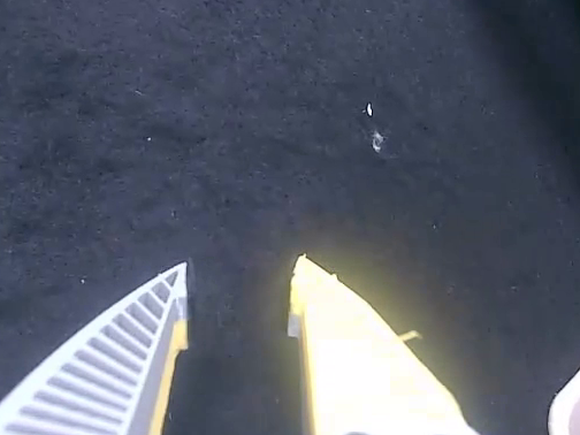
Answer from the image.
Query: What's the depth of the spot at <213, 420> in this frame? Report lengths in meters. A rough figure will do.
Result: Around 0.17 meters
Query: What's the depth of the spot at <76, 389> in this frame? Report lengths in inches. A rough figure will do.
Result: Around 3 inches
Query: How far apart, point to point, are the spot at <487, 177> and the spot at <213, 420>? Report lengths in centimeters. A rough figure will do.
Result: Around 18 centimeters
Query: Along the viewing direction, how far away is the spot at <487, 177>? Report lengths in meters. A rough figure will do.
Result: Around 0.27 meters
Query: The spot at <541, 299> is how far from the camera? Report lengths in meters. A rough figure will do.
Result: Around 0.26 meters
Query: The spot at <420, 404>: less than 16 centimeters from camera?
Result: Yes
